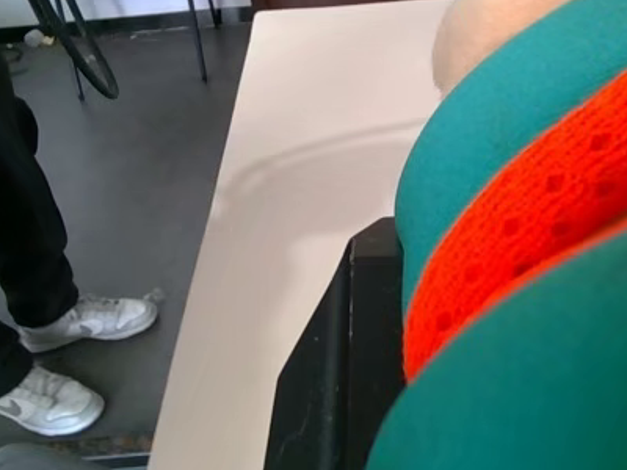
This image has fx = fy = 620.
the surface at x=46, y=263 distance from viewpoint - 104.5 centimetres
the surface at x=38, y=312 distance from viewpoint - 108.5 centimetres
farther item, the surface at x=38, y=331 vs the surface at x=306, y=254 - The surface at x=38, y=331
